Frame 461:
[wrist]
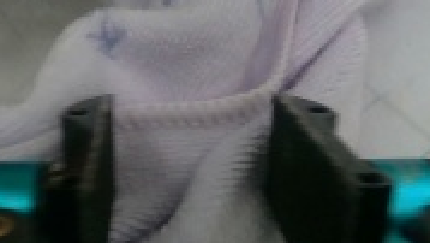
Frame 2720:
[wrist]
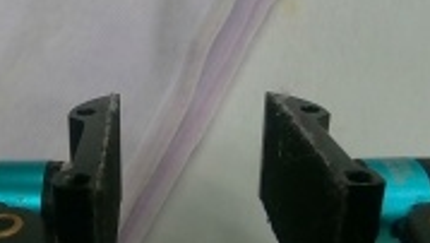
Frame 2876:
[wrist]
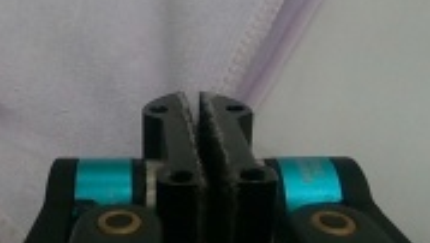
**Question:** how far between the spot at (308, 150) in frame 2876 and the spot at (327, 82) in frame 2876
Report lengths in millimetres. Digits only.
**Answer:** 21

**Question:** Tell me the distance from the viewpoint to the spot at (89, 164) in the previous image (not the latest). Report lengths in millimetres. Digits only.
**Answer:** 73

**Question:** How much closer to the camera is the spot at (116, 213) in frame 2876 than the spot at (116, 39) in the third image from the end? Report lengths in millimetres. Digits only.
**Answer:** 35

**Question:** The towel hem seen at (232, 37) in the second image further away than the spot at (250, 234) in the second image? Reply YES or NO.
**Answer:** YES

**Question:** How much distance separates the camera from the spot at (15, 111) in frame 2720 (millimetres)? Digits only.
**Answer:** 141

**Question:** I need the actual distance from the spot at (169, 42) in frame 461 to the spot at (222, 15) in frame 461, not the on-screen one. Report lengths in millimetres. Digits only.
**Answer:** 12

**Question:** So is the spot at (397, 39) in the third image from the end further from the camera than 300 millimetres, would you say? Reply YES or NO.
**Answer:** NO

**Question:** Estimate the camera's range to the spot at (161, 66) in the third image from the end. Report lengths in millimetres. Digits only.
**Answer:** 108

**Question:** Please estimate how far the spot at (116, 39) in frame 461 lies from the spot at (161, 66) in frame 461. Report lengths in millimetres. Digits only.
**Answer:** 11

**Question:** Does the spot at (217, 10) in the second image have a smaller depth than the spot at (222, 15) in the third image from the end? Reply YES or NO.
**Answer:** NO

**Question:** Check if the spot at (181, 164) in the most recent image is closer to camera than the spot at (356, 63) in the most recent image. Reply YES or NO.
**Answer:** YES

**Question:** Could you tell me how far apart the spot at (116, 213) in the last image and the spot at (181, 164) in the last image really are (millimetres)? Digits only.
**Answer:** 17

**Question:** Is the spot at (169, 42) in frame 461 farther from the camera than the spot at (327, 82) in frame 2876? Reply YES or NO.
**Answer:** NO

